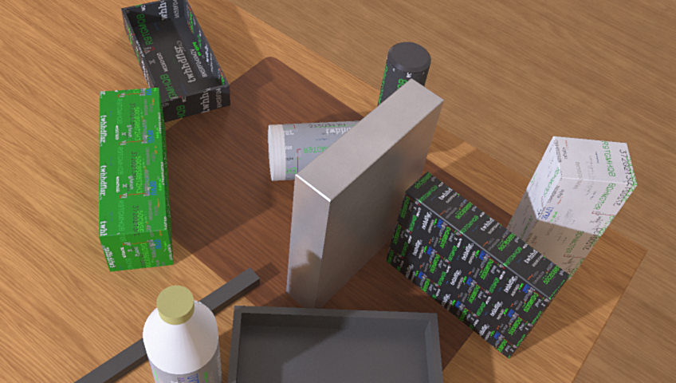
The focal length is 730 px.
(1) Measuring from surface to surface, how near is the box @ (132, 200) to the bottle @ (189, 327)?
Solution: 113 millimeters.
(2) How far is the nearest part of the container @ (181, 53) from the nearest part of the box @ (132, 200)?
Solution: 7 millimeters.
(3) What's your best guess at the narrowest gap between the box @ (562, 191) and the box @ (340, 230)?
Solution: 118 millimeters.
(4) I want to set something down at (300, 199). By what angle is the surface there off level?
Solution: 90°.
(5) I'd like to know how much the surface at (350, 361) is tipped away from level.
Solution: 0°.
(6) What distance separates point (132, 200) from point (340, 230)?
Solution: 241 millimeters.
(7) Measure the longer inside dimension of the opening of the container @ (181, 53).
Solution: 182 millimeters.
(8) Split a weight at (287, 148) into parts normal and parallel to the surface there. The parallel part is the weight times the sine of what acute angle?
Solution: 31°.
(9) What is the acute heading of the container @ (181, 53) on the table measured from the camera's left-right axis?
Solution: 65°.
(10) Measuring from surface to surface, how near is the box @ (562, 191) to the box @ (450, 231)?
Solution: 49 millimeters.
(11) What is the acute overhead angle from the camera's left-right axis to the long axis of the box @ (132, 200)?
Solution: 79°.
